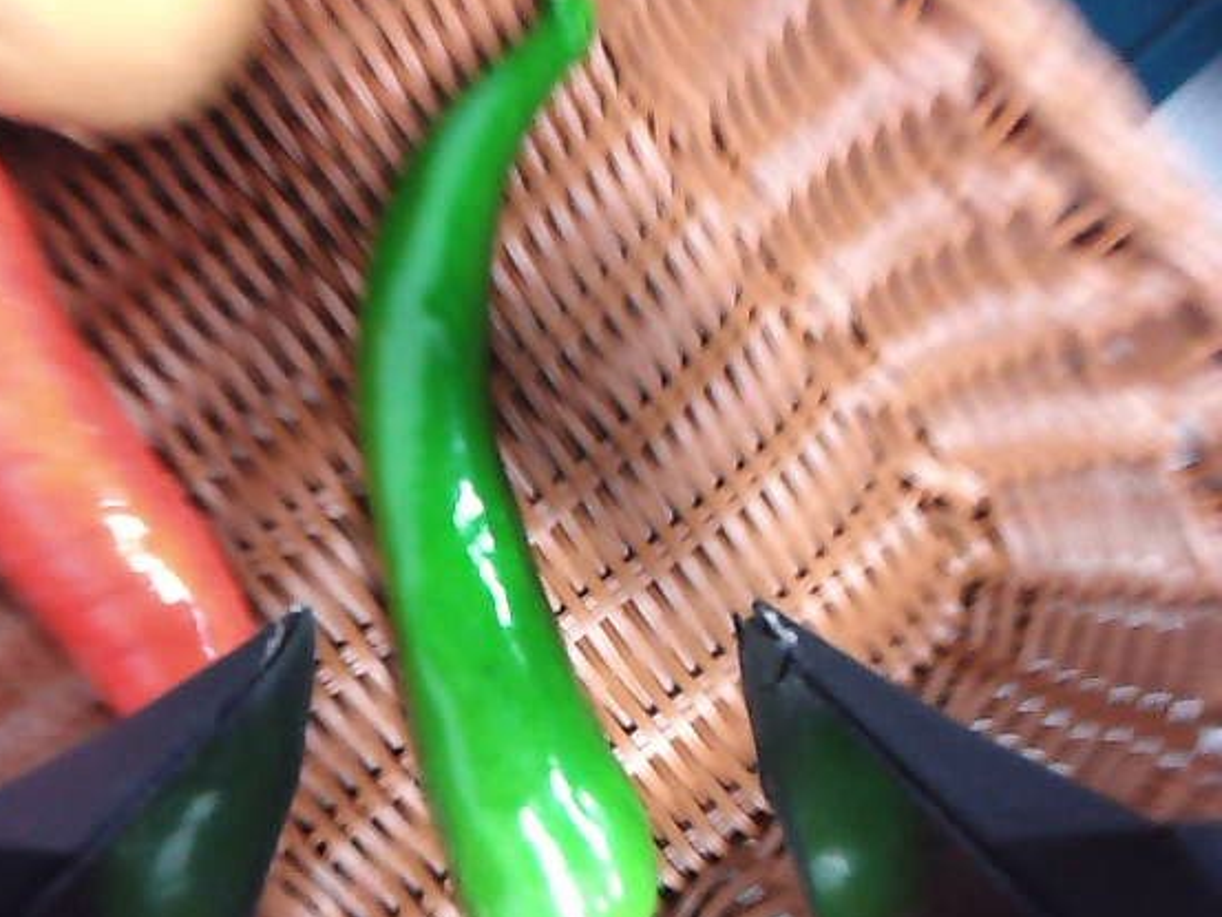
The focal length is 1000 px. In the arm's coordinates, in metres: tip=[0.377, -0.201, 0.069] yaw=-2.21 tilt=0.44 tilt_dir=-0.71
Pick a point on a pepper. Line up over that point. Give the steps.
Pepper: at (469, 549)
Spot straight below the gripper: (527, 625)
Error right in the picture ≈ -0.008 m
Error up in the picture ≈ 0.011 m
Picture right, in the arm's axes = (cos(yaw), sin(yaw)) = (cos(-2.21), sin(-2.21)) = (-0.597, -0.803)
Picture up, in the arm's axes = (-sin(yaw), cos(yaw)) = (0.803, -0.597)
Move = error right × picture right + error up × picture up = -0.008 × (-0.597, -0.803) + 0.011 × (0.803, -0.597) = (0.014, 0.000) m
Target = tip + move = (0.377, -0.201) + (0.014, 0.000) = (0.391, -0.201) m
Distance to move = √(0.014² + 0.000²) = 0.014 m
Already lined up (within 0.02 m)? 0.014 < 0.02, so yes
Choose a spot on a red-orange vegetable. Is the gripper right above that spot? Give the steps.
Red-orange vegetable: at (5, 392)
Spot straight below the gripper: (527, 625)
Error right in the picture ≈ -0.076 m
Error up in the picture ≈ 0.035 m
Picture right, in the arm's axes = (cos(yaw), sin(yaw)) = (cos(-2.21), sin(-2.21)) = (-0.597, -0.803)
Picture up, in the arm's axes = (-sin(yaw), cos(yaw)) = (0.803, -0.597)
Move = error right × picture right + error up × picture up = -0.076 × (-0.597, -0.803) + 0.035 × (0.803, -0.597) = (0.073, 0.040) m
Target = tip + move = (0.377, -0.201) + (0.073, 0.040) = (0.450, -0.161) m
Distance to move = √(0.073² + 0.040²) = 0.083 m
Lined up (within 0.02 m)? 0.083 ≥ 0.02, so no
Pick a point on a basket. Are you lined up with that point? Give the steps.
Basket: at (849, 281)
Spot straight below the gripper: (527, 625)
Error right in the picture ≈ 0.056 m
Error up in the picture ≈ 0.057 m
Picture right, in the arm's axes = (cos(yaw), sin(yaw)) = (cos(-2.21), sin(-2.21)) = (-0.597, -0.803)
Picture up, in the arm's axes = (-sin(yaw), cos(yaw)) = (0.803, -0.597)
Move = error right × picture right + error up × picture up = 0.056 × (-0.597, -0.803) + 0.057 × (0.803, -0.597) = (0.012, -0.079) m
Target = tip + move = (0.377, -0.201) + (0.012, -0.079) = (0.389, -0.280) m
Distance to move = √(0.012² + (-0.079)²) = 0.080 m
Lined up (within 0.02 m)? 0.080 ≥ 0.02, so no
